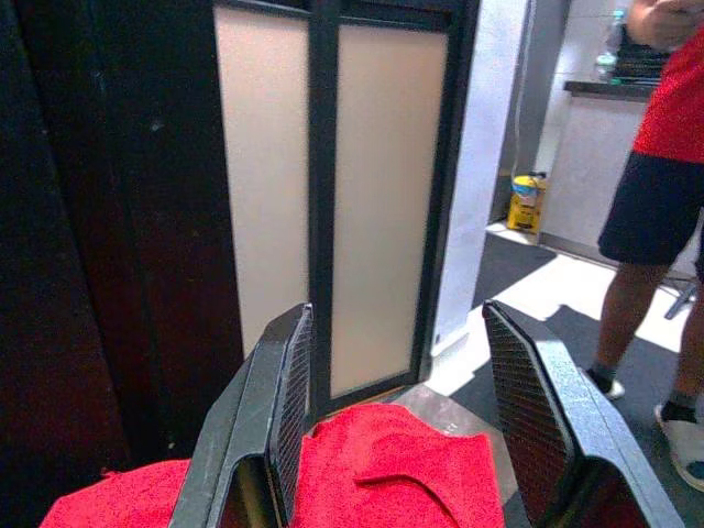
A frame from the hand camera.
distance point column 361, row 86 to the red cloth at column 408, row 468 - 71.6 centimeters
the red cloth at column 408, row 468 or point column 673, row 450 in front - The red cloth at column 408, row 468
point column 338, row 36 distance from lens - 76.5 centimeters
measured depth of point column 361, row 86 - 82.7 centimeters
lens-to-point column 441, row 470 distance - 25.6 centimeters
